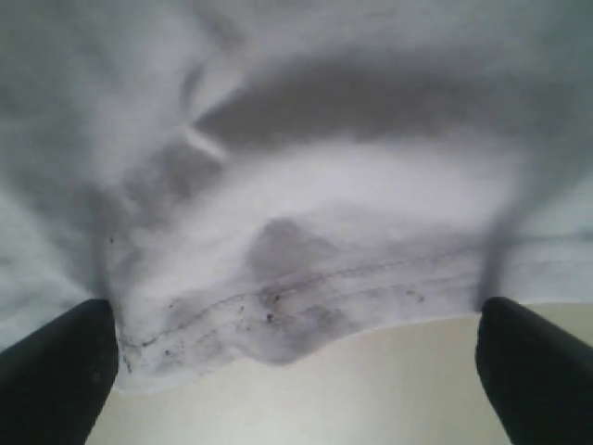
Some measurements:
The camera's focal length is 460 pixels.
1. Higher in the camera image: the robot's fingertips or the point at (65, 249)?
the point at (65, 249)
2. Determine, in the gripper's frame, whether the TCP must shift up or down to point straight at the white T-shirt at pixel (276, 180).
up
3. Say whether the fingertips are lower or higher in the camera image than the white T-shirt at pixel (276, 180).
lower
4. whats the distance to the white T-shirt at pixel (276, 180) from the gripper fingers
4.1 cm
